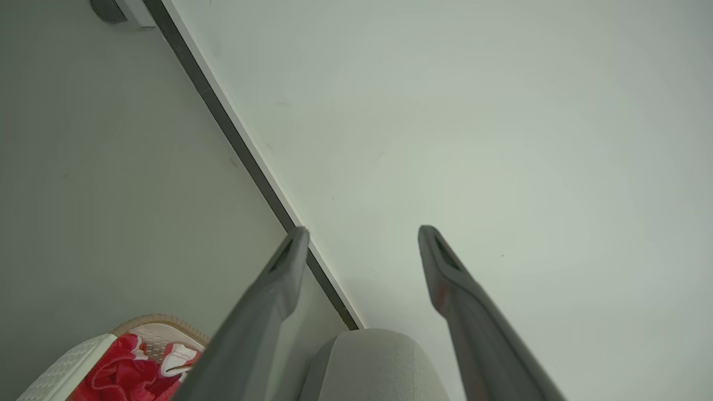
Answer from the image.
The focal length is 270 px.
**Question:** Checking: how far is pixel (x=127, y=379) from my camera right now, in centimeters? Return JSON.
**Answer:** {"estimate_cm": 33.7}

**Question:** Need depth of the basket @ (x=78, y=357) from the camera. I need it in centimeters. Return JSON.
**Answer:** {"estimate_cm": 26.0}

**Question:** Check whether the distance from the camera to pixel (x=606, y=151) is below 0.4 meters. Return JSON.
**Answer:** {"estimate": false}

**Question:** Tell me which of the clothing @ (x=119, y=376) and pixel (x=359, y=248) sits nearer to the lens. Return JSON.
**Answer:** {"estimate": "clothing @ (x=119, y=376)"}

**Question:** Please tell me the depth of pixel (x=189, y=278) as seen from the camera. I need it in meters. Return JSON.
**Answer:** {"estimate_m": 0.536}

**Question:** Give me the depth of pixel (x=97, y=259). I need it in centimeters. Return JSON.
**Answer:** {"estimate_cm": 40.5}

